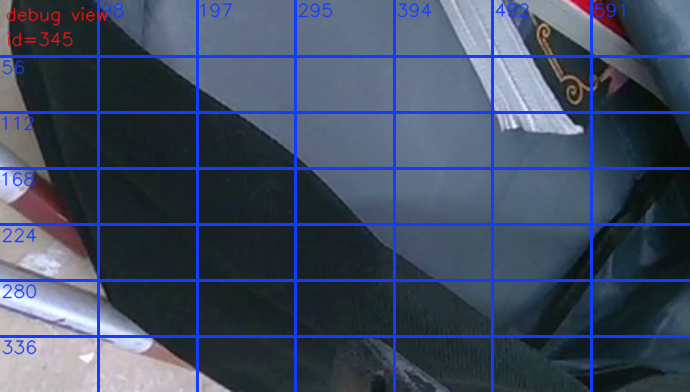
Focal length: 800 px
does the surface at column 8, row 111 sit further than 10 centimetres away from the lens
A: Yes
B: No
A
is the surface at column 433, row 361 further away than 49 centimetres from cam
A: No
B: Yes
A
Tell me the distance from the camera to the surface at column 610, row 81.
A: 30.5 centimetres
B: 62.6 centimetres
A
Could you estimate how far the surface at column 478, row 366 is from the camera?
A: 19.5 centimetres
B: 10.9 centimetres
A
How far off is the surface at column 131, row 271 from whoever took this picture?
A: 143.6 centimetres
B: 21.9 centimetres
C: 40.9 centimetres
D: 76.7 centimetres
B
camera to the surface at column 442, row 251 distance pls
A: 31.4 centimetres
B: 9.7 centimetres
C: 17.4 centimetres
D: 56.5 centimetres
A
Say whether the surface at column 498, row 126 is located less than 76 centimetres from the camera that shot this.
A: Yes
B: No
A
